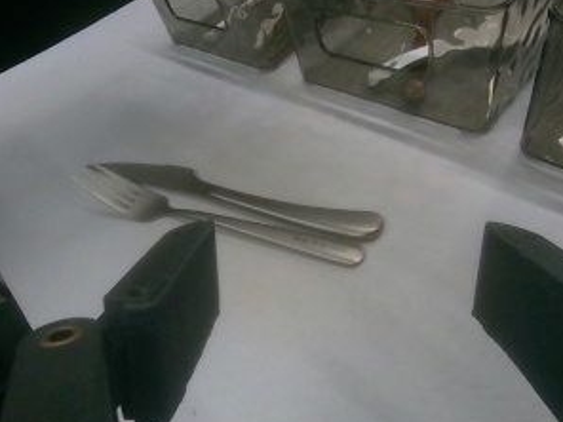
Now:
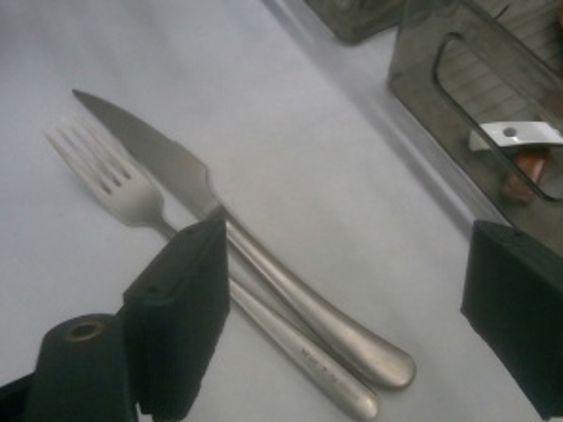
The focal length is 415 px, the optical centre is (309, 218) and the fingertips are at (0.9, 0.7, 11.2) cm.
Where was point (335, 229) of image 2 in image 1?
[295, 167]
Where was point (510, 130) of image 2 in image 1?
[393, 62]
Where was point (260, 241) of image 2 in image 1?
[244, 193]
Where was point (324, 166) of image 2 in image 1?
[275, 138]
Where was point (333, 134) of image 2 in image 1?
[276, 119]
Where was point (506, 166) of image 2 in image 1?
[401, 83]
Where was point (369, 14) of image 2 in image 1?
[277, 46]
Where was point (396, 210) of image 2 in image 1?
[335, 141]
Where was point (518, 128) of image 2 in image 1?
[399, 59]
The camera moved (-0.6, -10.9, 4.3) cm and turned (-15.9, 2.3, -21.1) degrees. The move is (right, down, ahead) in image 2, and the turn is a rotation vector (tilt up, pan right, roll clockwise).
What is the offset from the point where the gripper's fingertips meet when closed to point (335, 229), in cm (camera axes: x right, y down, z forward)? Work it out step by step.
In image 1: (295, 167)
Lens distortion: small
Corrected for the turn = (295, 167) rotated by (15.9, -2.3, 21.1) degrees = (320, 40)
Disparity in y = 40 - 229 = -189 px
Pixels from centre = 40 - 218 = -178 px
Depth = (focal length * move down - pixels from centre * move ahead) / disparity = (415 * (-10.9) - (-178) * 4.3) / (-189) = (-4523.5 - (-765.4)) / (-189) = -3758.1 / (-189) = 19.9 cm
Right of the camera = (x - centre x) * depth / focal length = (335 - 309) * 19.9 / 415 = 1.2 cm
Down from the camera = (y - centre y) * depth / focal length = (229 - 218) * 19.9 / 415 = 0.5 cm
From the fingertips = (right, down, depth) - fingertips = (1.2, 0.5, 19.9) - (0.9, 0.7, 11.2) = (0.3, -0.2, 8.7) cm
Between the fingers? no
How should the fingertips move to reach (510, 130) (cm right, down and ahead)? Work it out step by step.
In image 1: (393, 62)
Lens distortion: small
Corrected for the turn = (393, 62) rotated by (15.9, -2.3, 21.1) degrees = (467, -37)
Disparity in y = -37 - 130 = -167 px
Pixels from centre = -37 - 218 = -255 px
Depth = (focal length * move down - pixels from centre * move ahead) / disparity = (415 * (-10.9) - (-255) * 4.3) / (-167) = (-4523.5 - (-1096.5)) / (-167) = -3427 / (-167) = 20.5 cm
Right of the camera = (x - centre x) * depth / focal length = (510 - 309) * 20.5 / 415 = 9.9 cm
Down from the camera = (y - centre y) * depth / focal length = (130 - 218) * 20.5 / 415 = -4.3 cm
From the fingertips = (right, down, depth) - fingertips = (9.9, -4.3, 20.5) - (0.9, 0.7, 11.2) = (9.0, -5.0, 9.3) cm
Between the fingers? no
